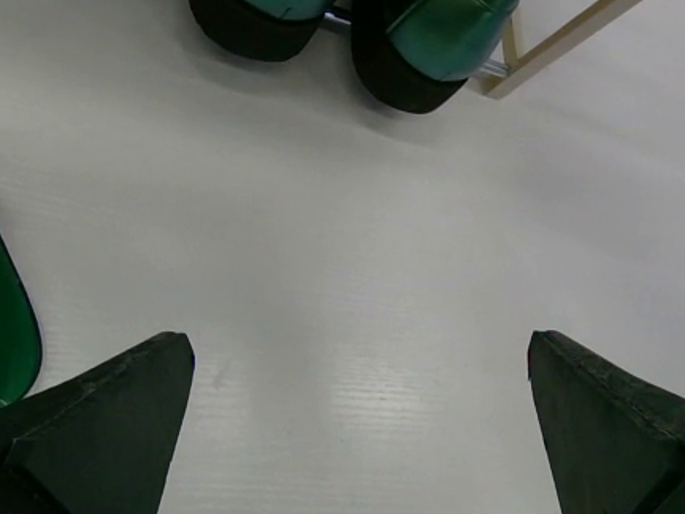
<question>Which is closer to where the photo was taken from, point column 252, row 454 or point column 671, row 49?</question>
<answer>Point column 252, row 454.</answer>
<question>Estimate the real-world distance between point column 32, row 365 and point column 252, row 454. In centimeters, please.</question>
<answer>11.9 centimetres.</answer>
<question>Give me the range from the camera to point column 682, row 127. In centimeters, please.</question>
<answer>59.8 centimetres.</answer>
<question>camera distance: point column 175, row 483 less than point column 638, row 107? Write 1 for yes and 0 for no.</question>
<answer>1</answer>
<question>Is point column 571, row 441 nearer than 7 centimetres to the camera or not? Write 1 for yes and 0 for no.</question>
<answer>0</answer>
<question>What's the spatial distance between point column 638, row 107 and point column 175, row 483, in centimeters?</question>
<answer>51.5 centimetres.</answer>
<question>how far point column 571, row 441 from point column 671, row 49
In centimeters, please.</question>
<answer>64.2 centimetres.</answer>
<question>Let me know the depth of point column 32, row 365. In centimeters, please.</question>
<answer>27.0 centimetres.</answer>
